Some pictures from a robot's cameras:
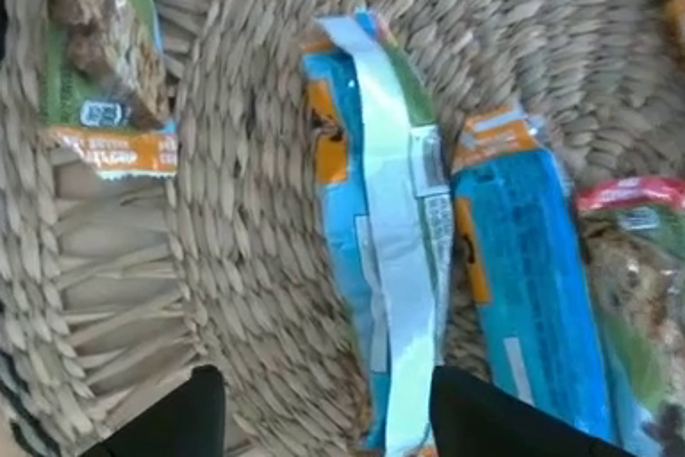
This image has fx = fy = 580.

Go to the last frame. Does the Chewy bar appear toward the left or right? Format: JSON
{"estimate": "left"}
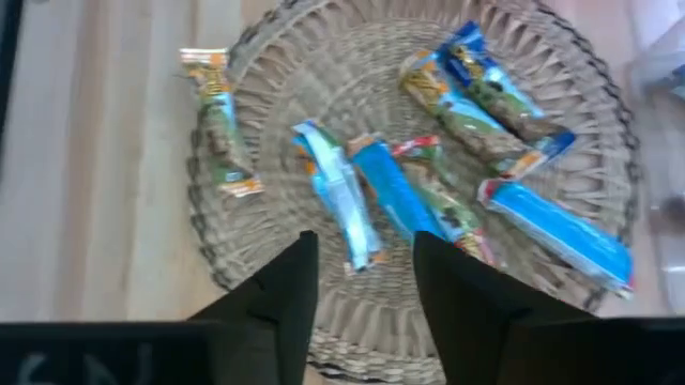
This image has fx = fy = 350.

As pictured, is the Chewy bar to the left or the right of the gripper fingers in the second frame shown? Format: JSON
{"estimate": "right"}
